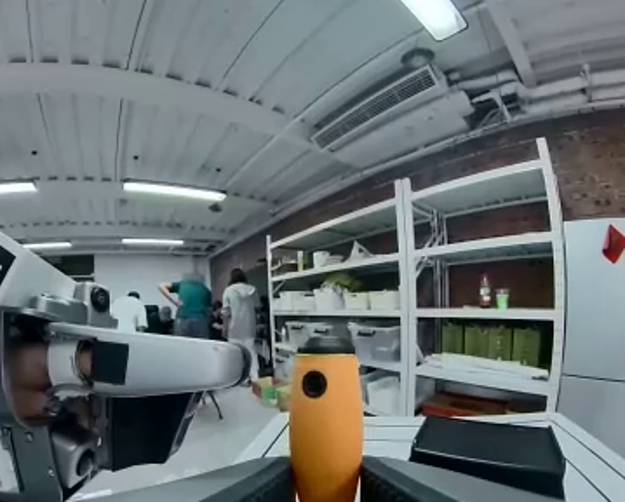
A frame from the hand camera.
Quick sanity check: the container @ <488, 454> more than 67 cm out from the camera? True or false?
false

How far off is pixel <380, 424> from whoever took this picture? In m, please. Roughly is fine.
0.56

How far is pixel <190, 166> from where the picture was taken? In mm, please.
3412

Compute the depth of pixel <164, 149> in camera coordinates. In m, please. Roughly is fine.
2.95

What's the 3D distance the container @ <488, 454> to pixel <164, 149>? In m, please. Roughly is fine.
3.67

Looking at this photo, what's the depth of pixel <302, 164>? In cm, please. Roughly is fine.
366

